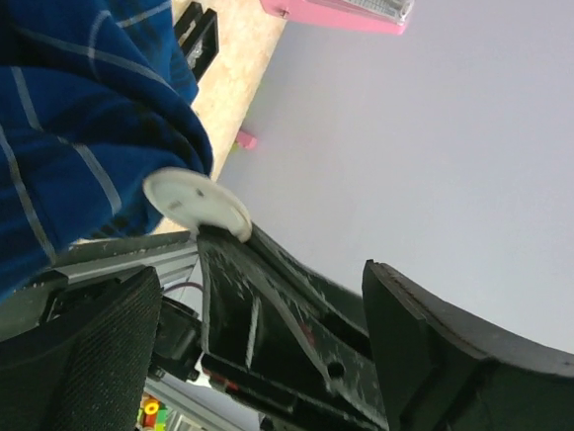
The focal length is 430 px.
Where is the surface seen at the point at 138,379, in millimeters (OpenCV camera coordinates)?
(-40, 44, 113)

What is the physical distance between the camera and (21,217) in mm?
152

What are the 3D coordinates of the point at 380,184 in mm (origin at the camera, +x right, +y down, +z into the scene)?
(167, -56, 776)

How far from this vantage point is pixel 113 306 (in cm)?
9.6

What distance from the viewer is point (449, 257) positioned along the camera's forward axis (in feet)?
2.49

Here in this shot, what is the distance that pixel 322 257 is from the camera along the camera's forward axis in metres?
0.80

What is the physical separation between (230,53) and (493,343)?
22.43 inches

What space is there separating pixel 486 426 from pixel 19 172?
164 mm

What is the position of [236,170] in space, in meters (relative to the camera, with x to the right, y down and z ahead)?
(-0.099, -0.087, 0.825)

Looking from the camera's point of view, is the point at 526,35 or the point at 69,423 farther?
the point at 526,35

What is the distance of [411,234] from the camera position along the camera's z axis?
0.77 metres

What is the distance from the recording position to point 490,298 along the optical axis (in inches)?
29.50

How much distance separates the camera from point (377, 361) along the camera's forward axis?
0.12 metres

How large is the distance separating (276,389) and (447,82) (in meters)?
0.69

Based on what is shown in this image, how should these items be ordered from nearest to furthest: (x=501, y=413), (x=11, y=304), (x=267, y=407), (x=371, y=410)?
(x=501, y=413)
(x=371, y=410)
(x=267, y=407)
(x=11, y=304)

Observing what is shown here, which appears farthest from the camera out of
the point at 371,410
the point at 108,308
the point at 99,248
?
the point at 99,248

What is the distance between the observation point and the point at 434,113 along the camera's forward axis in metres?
0.76

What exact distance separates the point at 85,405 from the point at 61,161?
0.11 metres

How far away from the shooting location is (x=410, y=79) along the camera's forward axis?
76.1cm

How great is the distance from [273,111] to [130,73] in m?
0.64

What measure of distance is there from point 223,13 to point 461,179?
48.3 centimetres

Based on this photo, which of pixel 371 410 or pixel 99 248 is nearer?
pixel 371 410

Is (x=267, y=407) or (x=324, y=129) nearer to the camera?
(x=267, y=407)
